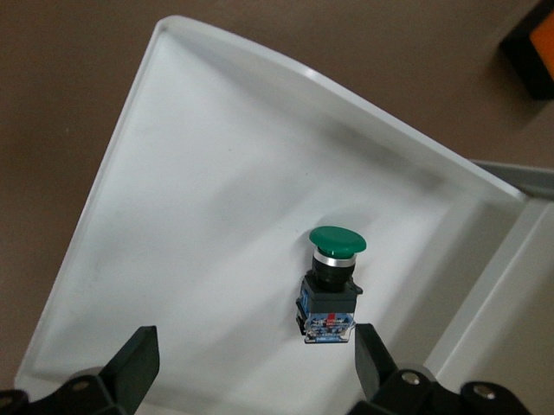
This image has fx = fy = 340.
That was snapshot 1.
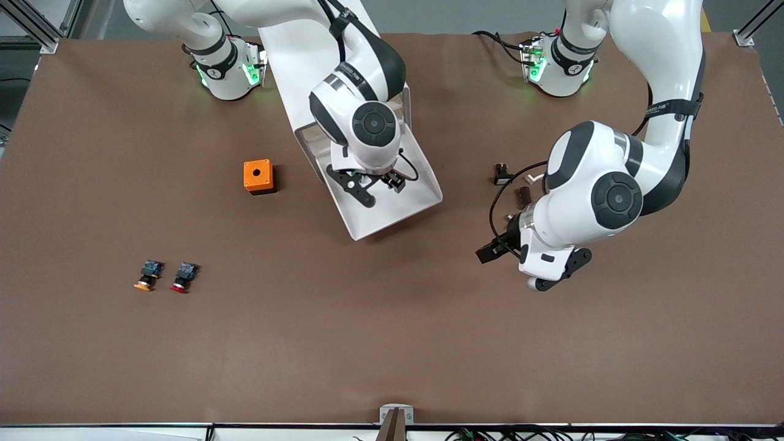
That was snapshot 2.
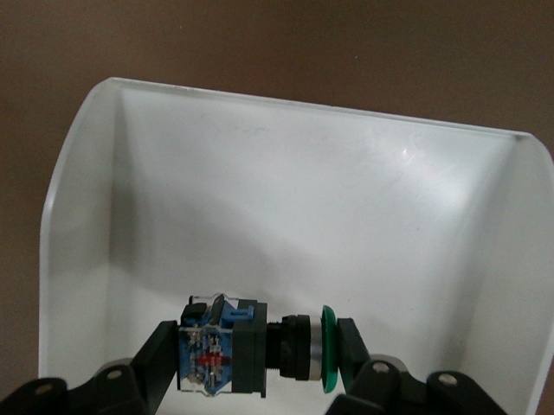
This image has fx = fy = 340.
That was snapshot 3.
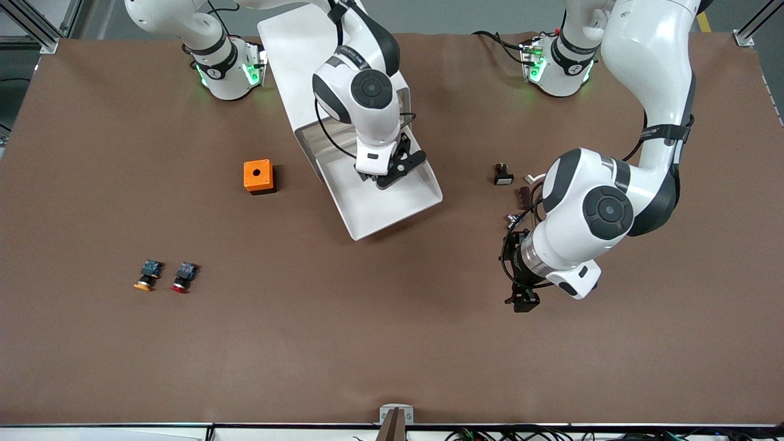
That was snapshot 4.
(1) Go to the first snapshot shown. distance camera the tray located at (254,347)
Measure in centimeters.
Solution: 25.8 cm
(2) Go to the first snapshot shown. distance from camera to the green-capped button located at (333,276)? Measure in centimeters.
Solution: 22.4 cm
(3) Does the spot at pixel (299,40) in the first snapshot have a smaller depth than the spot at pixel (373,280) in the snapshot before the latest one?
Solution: no
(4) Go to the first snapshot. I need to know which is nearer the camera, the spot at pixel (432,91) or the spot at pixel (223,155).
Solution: the spot at pixel (223,155)
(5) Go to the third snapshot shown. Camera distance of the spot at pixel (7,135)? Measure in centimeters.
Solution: 30.5 cm
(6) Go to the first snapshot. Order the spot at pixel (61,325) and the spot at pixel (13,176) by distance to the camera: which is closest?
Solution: the spot at pixel (61,325)
